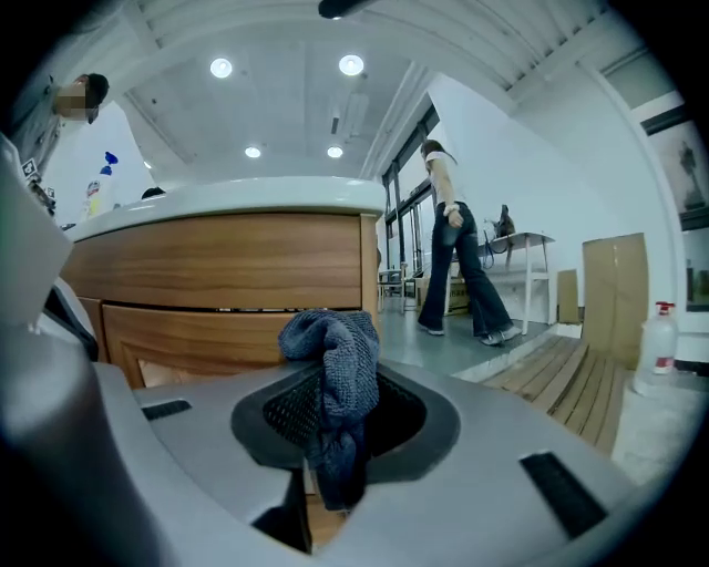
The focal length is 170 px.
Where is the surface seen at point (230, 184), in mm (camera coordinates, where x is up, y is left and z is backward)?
(70, 90, -97)

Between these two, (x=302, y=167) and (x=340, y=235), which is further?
(x=302, y=167)

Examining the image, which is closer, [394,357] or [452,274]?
[394,357]

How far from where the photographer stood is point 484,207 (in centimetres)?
177.6

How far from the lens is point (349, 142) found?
4.452 meters

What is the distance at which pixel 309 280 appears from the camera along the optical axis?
11.3cm

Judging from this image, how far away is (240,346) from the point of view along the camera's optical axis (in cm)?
10.0

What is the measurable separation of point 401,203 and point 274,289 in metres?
4.981

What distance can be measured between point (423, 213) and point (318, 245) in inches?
162.68

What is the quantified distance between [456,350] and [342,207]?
1059 mm

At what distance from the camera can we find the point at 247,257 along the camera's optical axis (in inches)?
4.12

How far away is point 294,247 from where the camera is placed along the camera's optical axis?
11.2 cm

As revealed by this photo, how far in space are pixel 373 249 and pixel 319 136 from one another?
19.731 feet

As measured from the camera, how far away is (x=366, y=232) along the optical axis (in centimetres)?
12.1

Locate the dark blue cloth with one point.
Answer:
(339, 377)

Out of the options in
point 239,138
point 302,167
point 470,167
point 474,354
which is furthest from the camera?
point 302,167

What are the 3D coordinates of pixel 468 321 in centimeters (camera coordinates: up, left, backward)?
(-44.3, -117.2, -147.7)

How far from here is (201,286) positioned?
0.315ft
